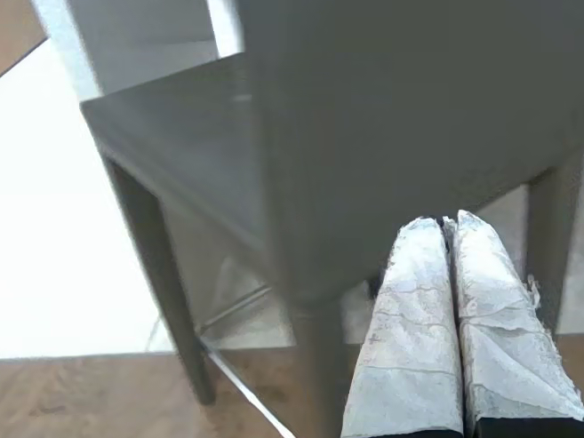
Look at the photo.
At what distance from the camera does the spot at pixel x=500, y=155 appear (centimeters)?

50.8cm.

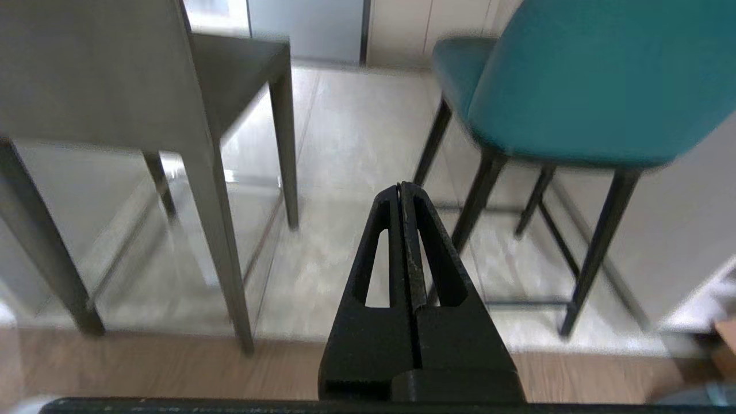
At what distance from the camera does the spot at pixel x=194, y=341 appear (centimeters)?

88.2cm.

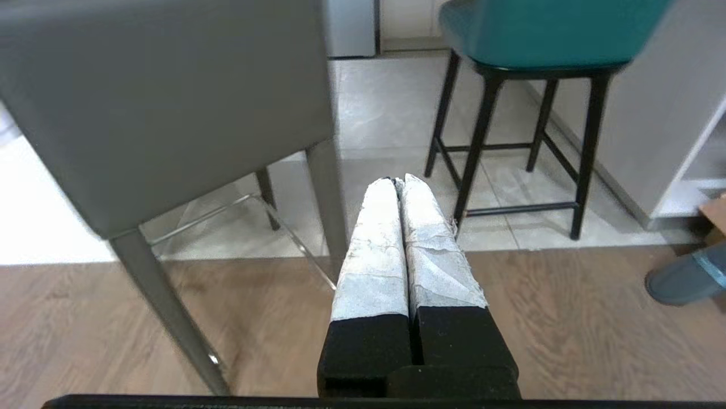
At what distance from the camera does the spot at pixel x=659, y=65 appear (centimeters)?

102.2cm.

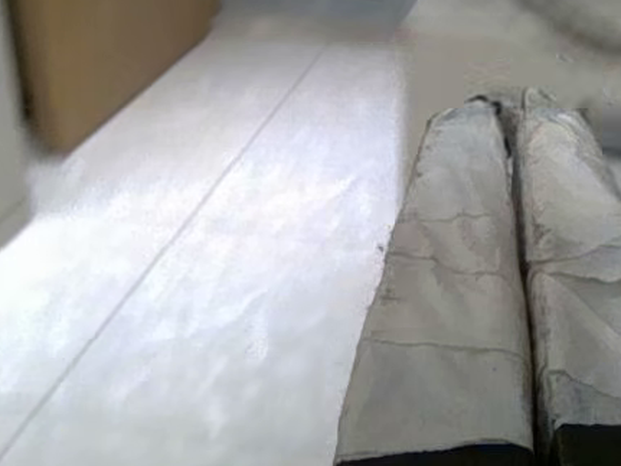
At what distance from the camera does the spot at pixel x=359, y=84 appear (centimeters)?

270.0cm.

